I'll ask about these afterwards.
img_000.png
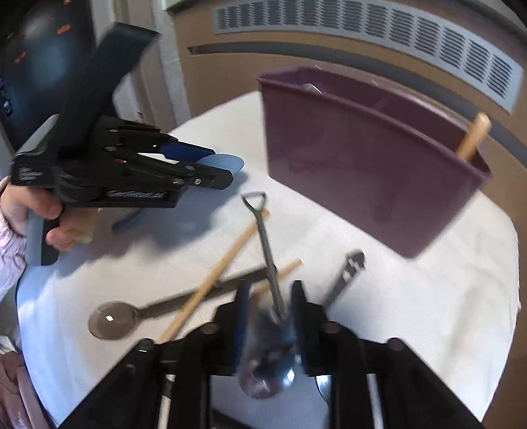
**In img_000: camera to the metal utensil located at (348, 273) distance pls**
5.9 inches

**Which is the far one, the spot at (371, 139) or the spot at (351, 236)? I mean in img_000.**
the spot at (351, 236)

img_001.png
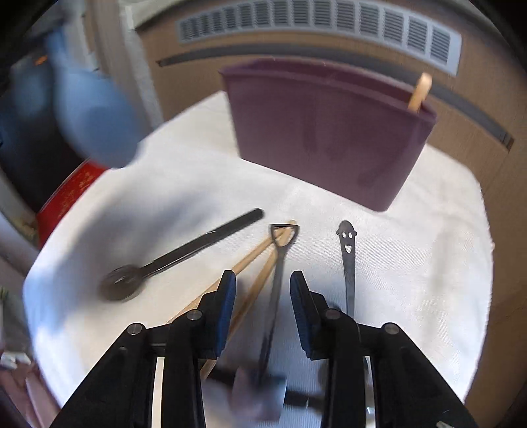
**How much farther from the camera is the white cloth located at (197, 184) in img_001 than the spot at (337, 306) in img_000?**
2.6 inches

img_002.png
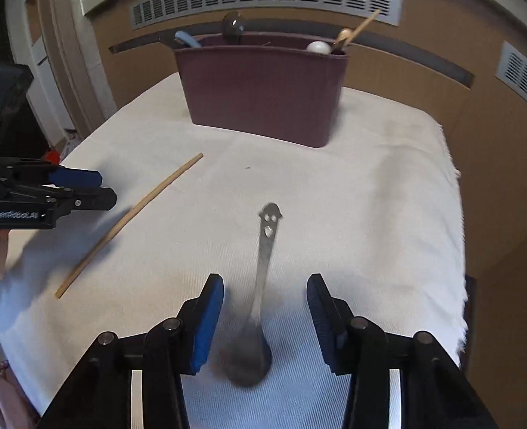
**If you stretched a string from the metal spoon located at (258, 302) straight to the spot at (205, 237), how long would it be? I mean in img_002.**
2.4 inches

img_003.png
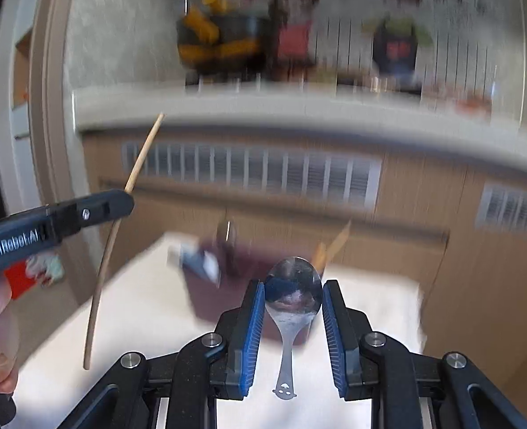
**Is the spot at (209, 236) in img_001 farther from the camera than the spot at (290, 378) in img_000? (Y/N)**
Y

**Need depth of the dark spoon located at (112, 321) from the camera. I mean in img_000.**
4.8 inches

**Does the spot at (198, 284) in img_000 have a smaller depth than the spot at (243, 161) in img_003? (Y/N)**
Y

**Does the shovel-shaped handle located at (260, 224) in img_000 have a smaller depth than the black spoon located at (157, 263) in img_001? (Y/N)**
N

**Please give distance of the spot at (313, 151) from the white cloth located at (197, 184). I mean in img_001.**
4.7 inches

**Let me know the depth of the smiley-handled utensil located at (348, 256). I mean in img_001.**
5.6 inches

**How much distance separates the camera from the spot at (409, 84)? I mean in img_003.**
29.7 inches

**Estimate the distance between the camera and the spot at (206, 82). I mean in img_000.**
20.0 inches

